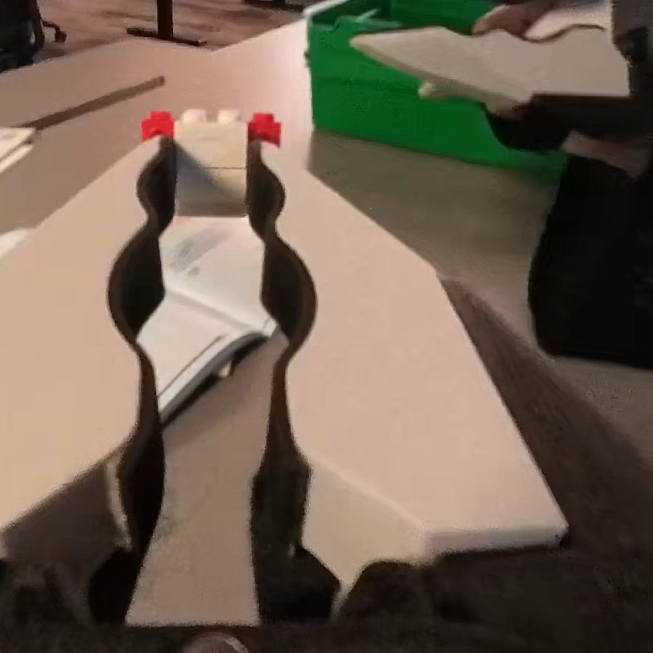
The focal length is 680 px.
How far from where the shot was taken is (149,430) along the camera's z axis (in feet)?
0.243

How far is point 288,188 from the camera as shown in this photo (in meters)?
0.115

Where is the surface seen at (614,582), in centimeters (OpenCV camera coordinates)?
(2.4, 2.2, 7.0)

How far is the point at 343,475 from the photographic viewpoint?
74 millimetres

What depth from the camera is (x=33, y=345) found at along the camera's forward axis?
8.1cm

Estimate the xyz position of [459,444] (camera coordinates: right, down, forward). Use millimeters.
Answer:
(13, 12, 79)

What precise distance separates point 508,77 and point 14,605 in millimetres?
227

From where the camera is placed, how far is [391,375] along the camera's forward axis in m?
0.085

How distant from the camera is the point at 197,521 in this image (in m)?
0.262

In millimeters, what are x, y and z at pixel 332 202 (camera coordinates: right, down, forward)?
(0, -21, 112)

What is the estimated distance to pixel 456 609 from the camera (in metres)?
0.068

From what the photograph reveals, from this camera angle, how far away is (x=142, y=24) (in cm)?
399.1

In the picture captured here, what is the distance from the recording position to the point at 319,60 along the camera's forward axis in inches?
21.68
